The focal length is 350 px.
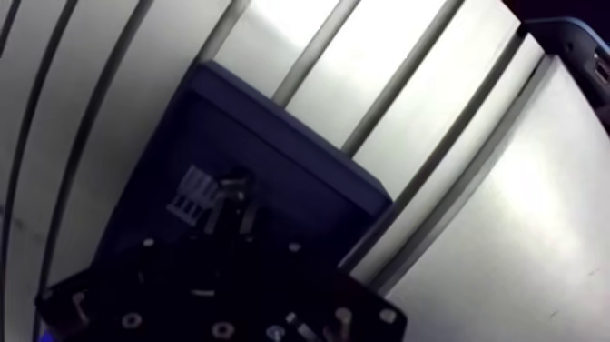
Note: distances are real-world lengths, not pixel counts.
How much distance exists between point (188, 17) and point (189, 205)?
4.39 inches

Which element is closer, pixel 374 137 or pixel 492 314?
pixel 374 137

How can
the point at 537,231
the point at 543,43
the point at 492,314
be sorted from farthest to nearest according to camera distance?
the point at 492,314, the point at 537,231, the point at 543,43

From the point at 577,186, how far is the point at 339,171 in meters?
0.20

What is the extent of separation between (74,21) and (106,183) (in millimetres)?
109

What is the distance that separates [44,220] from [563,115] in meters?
0.39

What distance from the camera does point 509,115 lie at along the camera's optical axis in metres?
0.20

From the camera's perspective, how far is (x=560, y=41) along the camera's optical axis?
6.94 inches

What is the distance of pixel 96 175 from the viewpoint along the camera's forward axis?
20.3 centimetres

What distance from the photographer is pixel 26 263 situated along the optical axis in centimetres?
22.7

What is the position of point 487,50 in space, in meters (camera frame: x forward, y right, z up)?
(0.183, 0.116, 0.081)

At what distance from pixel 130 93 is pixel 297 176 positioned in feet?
0.37

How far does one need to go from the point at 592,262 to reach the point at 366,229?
0.803ft

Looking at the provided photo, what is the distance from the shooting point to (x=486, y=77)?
195 millimetres

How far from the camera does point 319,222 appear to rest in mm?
214

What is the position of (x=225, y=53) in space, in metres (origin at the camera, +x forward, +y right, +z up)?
(0.181, -0.042, 0.071)

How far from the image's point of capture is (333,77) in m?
0.19

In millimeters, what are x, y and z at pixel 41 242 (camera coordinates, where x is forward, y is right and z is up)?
(220, -210, -50)

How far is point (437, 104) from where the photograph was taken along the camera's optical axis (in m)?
0.20

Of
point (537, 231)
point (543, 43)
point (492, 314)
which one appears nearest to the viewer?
point (543, 43)

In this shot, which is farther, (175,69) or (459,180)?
(459,180)

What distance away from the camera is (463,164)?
0.21m

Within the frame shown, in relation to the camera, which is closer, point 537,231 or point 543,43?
point 543,43
